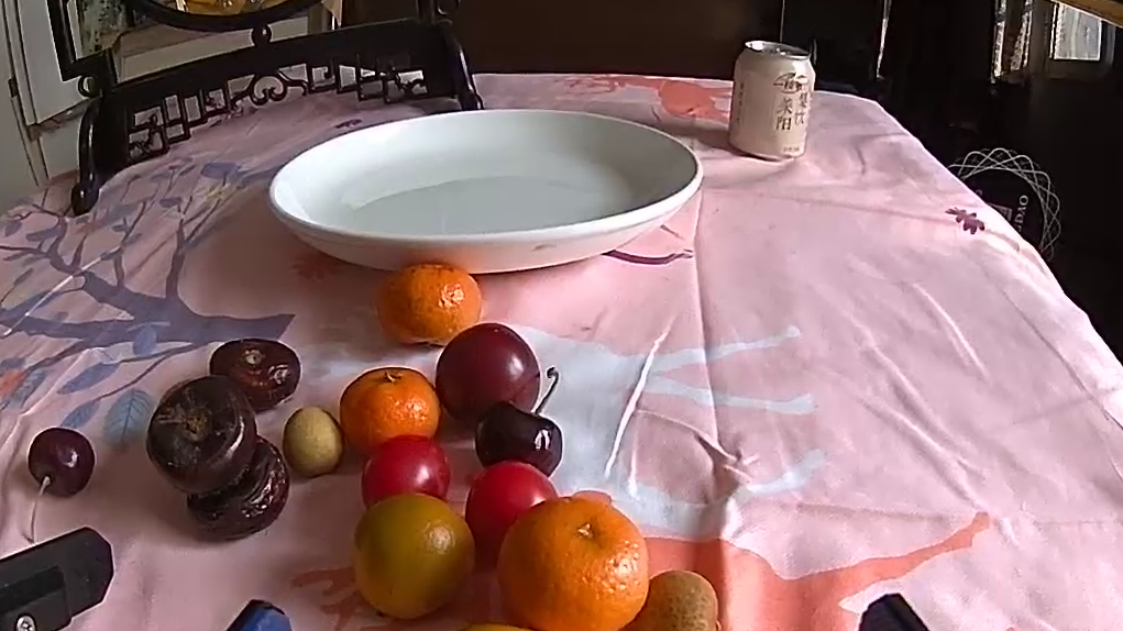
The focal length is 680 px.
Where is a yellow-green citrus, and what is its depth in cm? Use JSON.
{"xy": [413, 555], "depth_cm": 18.1}
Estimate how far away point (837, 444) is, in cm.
25.3
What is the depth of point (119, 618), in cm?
18.5
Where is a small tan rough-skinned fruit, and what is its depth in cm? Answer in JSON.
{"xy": [678, 615], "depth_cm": 17.7}
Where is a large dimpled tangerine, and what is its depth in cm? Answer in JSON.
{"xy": [573, 585], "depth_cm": 16.6}
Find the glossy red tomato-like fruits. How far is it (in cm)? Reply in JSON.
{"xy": [404, 468], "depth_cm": 21.4}
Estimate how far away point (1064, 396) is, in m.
0.269
